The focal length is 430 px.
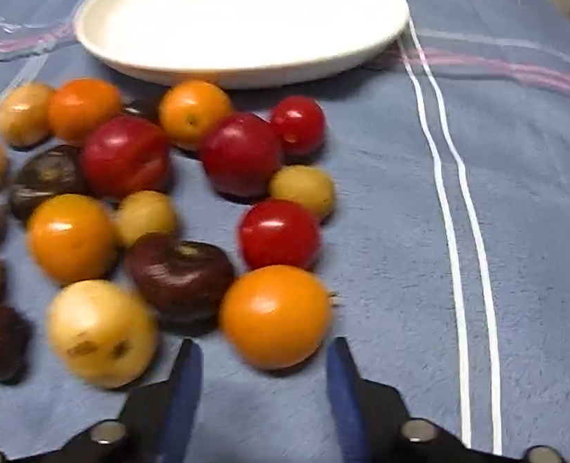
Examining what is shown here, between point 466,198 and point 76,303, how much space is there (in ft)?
0.588

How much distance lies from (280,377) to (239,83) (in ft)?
0.528

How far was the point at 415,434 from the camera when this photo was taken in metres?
0.075

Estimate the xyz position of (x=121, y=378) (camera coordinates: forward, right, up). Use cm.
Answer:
(13.2, -5.5, -5.0)

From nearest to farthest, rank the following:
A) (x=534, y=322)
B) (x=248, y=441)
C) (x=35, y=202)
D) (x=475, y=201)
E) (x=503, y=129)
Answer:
(x=248, y=441) → (x=534, y=322) → (x=35, y=202) → (x=475, y=201) → (x=503, y=129)

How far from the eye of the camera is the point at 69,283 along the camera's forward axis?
0.511ft

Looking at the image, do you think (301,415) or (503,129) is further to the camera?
(503,129)

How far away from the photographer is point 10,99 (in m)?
0.218

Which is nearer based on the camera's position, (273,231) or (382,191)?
(273,231)

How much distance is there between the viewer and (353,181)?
20.8 cm

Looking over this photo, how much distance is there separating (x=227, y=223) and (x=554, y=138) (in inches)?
8.38

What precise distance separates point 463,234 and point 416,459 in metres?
0.135

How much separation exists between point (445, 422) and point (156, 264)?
11.9 centimetres

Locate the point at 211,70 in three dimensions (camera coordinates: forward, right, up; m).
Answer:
(0.216, -0.039, 0.086)

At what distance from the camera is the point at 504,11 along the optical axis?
1.147 ft

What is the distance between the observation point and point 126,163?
0.178m

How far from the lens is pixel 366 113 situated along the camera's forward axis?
0.797 ft

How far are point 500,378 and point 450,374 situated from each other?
2.2 cm

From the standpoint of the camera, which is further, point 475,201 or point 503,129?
point 503,129

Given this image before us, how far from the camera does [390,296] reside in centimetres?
16.7

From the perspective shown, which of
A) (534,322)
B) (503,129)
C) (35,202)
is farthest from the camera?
(503,129)

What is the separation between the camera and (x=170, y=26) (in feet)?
1.020

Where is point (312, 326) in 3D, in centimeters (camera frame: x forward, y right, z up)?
(13.6, 0.9, -3.1)
